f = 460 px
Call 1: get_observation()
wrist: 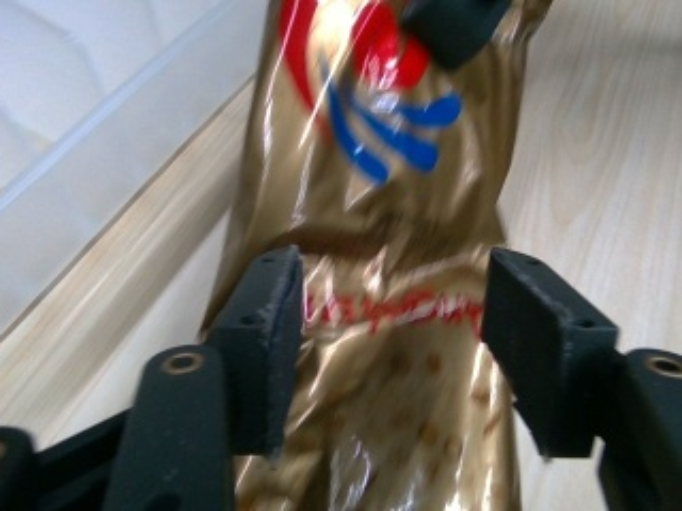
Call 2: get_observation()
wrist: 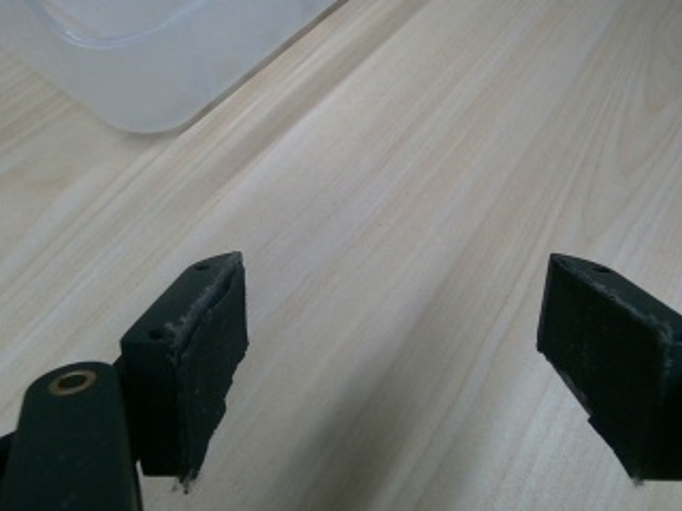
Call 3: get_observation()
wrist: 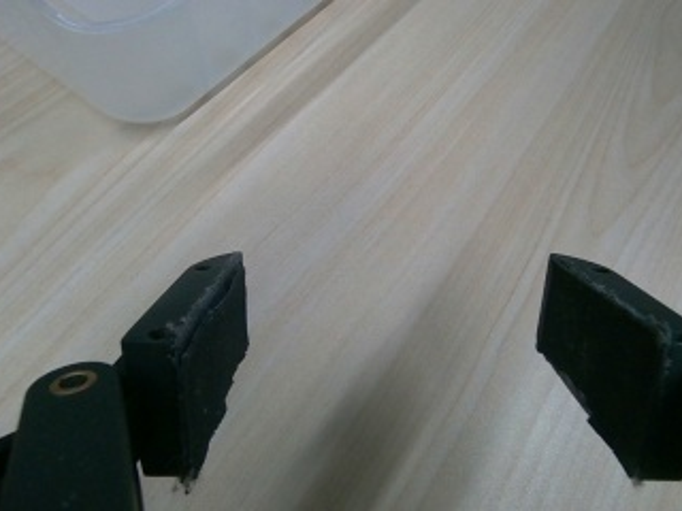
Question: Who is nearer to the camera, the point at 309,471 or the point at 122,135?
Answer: The point at 309,471 is closer to the camera.

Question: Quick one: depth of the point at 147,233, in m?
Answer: I'd estimate 0.159 m.

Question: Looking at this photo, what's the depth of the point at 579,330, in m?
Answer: Estimated at 0.086 m.

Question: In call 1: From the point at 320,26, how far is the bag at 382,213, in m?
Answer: ~0.056 m

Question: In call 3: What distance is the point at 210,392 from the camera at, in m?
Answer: It's 0.078 m away.

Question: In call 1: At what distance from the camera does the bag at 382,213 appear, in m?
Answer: It's 0.138 m away.

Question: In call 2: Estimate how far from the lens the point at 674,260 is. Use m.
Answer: It's roughly 0.169 m from the lens.

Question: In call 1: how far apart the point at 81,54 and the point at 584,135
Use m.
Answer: 0.228 m or so.

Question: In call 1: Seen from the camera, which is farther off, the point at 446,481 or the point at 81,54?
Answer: Farther: the point at 81,54

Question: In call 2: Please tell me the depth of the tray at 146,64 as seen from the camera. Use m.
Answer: Maybe 0.147 m.

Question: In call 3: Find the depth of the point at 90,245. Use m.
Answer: 0.156 m.

